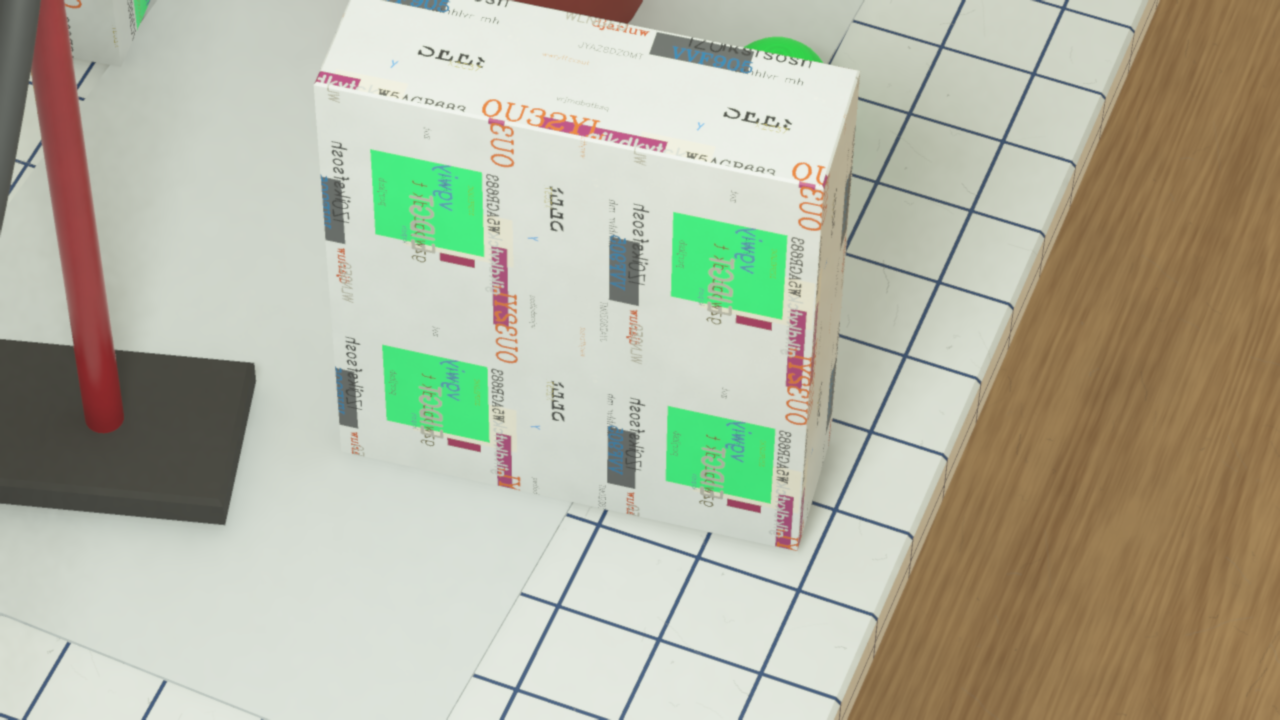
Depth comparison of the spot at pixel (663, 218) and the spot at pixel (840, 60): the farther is the spot at pixel (840, 60).
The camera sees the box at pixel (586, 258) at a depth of 136 cm.
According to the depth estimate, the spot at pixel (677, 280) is 135 cm from the camera.
